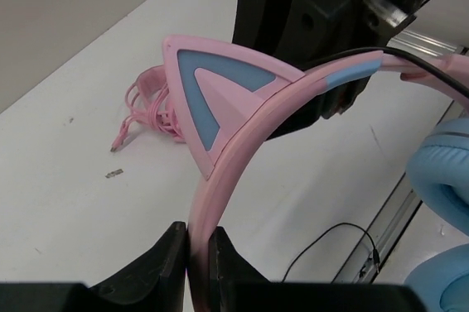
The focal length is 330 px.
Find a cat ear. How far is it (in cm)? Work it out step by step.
Location: (219, 80)
Edge pixels: (164, 42), (248, 119)
Size in the image = √((248 − 164)² + (119 − 42)²) = 114 px
True size ≈ 3.7 cm
Distance = focal length × true size ÷ size in the image = 330 × 3.7 ÷ 114 = 10.7 cm
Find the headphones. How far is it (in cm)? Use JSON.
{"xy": [232, 93], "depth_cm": 11.0}
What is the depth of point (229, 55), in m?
0.107
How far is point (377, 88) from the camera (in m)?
0.592
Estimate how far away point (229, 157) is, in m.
0.114
